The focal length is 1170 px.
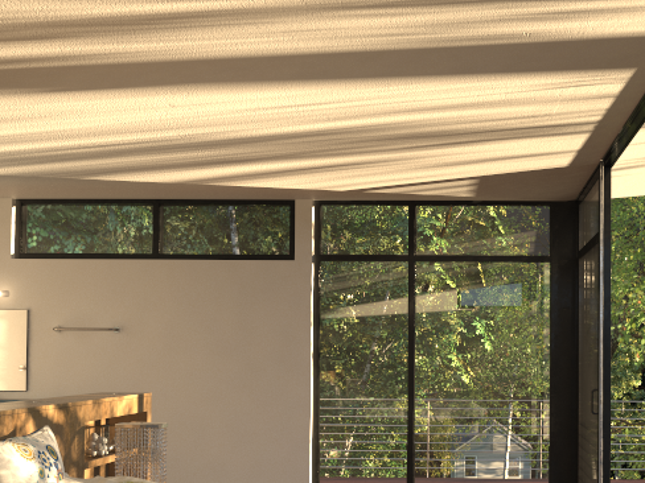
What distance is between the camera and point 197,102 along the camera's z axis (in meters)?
4.62

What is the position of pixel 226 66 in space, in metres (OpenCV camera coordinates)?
(-0.32, -0.60, 4.16)

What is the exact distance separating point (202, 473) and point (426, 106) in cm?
522

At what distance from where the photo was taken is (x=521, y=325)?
945 cm

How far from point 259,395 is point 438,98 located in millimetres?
4964

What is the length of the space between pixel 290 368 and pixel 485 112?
14.7 feet

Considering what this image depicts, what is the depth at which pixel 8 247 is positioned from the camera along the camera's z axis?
392 inches

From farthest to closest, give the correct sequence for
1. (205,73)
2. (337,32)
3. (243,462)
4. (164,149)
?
(243,462) > (164,149) > (205,73) > (337,32)

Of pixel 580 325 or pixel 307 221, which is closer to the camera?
pixel 580 325

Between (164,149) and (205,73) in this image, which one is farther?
(164,149)

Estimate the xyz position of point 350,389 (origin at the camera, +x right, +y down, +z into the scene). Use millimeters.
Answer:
(231, 1220, 9576)

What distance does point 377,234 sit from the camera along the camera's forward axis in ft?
31.7

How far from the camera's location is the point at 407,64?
174 inches

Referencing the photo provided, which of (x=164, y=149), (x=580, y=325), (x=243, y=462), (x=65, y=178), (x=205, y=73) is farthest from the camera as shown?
(x=243, y=462)

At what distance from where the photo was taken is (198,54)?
398 centimetres

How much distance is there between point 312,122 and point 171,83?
1.05 m

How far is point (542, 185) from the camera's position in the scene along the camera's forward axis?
8.33 metres

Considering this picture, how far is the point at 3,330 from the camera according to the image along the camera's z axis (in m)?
9.87

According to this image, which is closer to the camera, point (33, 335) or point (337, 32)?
point (337, 32)

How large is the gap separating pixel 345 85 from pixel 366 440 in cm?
538

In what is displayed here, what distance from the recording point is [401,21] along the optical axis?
388 cm

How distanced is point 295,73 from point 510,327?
5501 mm

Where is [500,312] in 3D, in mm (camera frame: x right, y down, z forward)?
(1453, 576, 9474)
